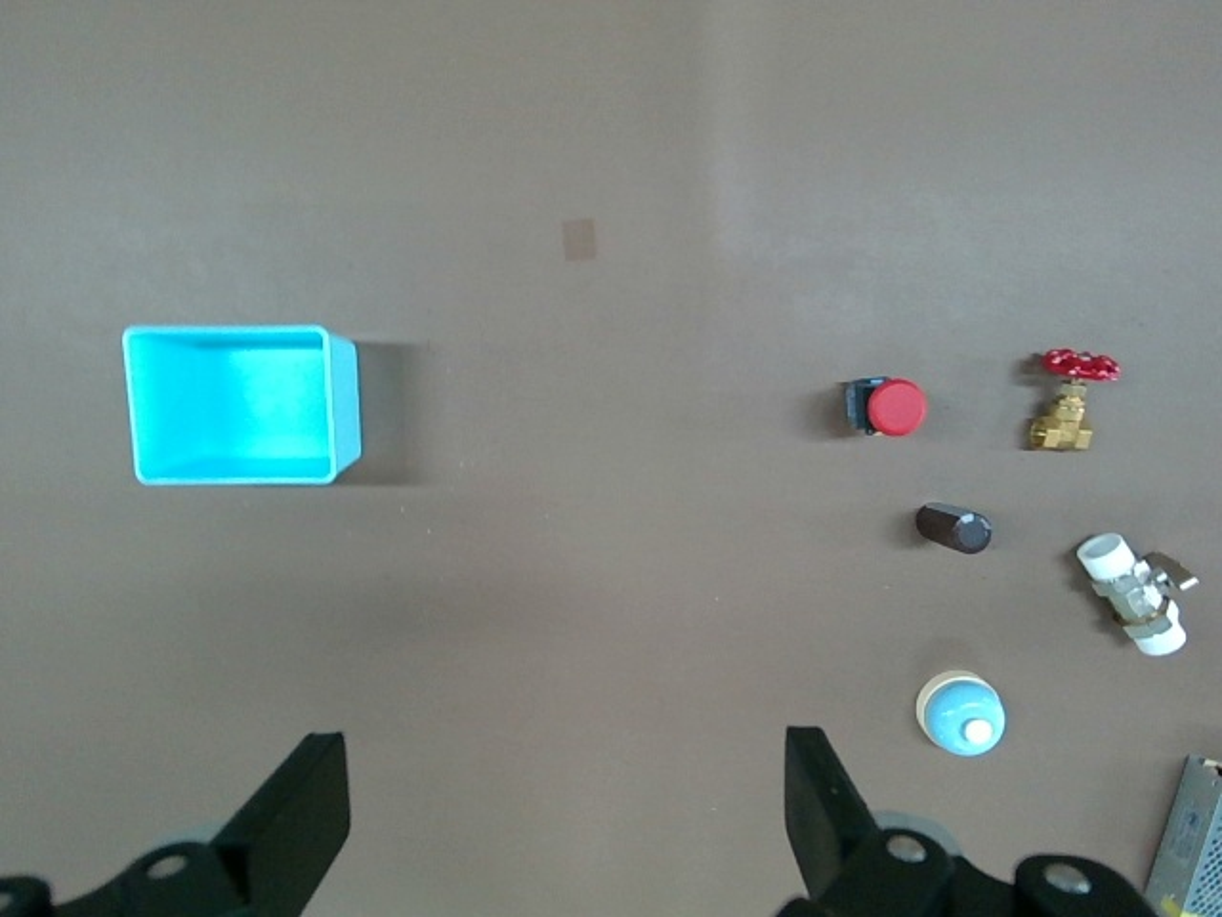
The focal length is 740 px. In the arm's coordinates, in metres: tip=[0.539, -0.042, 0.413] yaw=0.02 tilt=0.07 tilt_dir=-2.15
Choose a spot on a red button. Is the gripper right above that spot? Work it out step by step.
Red button: pixel (898, 405)
Where the gripper would land: (623, 469)
Gap right in the picture ≈ 0.187 m
Gap up in the picture ≈ 0.051 m
Picture right, in the arm's axes = (cos(yaw), sin(yaw)) = (cos(0.02), sin(0.02)) = (1.000, 0.020)
Picture up, in the arm's axes = (-sin(yaw), cos(yaw)) = (-0.020, 1.000)
Move = gap right × picture right + gap up × picture up = 0.187 × (1.000, 0.020) + 0.051 × (-0.020, 1.000) = (0.186, 0.055) m
New position = tip + move = (0.539, -0.042) + (0.186, 0.055) = (0.725, 0.013) m
Distance to move = √(0.186² + 0.055²) = 0.194 m
Lined up (within 0.02 m)? 0.194 ≥ 0.02, so no
